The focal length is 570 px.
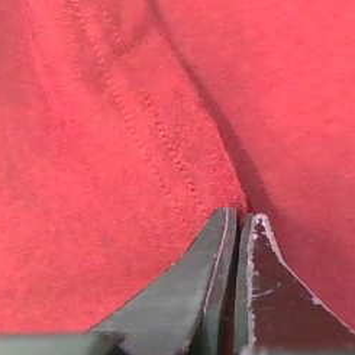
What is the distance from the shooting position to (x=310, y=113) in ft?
0.514

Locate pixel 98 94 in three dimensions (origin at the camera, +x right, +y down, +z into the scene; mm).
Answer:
(-23, -25, 172)

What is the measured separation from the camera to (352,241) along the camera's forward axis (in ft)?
0.509

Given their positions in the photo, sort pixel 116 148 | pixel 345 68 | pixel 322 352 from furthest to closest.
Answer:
pixel 116 148, pixel 345 68, pixel 322 352

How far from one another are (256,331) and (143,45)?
0.112m

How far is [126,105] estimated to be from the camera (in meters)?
0.169

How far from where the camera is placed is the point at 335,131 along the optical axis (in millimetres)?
155

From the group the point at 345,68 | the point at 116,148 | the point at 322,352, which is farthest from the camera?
the point at 116,148

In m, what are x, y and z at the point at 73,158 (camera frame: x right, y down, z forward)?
(-0.031, -0.006, 0.182)

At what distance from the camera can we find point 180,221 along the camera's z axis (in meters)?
0.169

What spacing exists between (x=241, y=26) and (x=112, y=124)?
48 mm

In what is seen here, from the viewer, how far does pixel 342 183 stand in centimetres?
15.5

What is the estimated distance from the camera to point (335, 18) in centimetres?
15.2

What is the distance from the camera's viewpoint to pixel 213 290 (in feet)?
0.308

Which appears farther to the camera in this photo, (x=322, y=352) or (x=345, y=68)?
(x=345, y=68)

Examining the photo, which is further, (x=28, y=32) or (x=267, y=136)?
(x=28, y=32)

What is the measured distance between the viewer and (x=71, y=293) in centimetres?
18.6

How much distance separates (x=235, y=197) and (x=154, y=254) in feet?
0.101

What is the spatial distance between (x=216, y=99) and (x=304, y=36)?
0.032m

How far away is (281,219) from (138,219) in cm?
4.3

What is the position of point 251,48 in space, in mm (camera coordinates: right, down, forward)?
(21, -38, 161)
